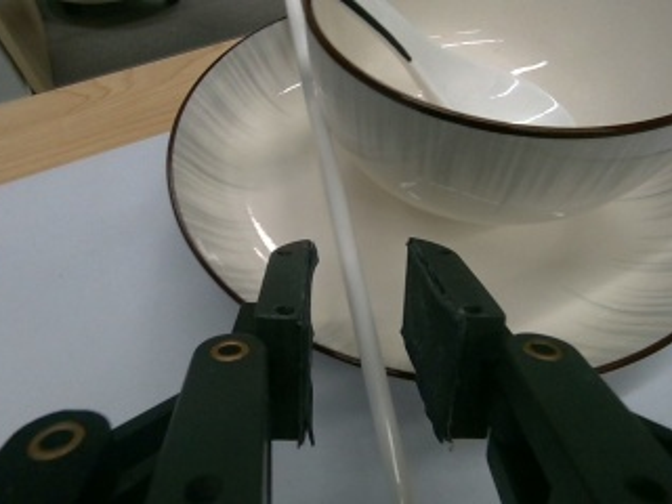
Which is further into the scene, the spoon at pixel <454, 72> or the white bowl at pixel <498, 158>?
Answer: spoon
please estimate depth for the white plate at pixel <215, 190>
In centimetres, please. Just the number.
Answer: 15
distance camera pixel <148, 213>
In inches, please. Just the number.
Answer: 7
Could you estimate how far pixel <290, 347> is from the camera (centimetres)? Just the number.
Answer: 7
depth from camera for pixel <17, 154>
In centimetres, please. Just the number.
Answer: 22
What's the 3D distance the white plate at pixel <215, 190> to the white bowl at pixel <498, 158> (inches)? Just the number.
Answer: 4
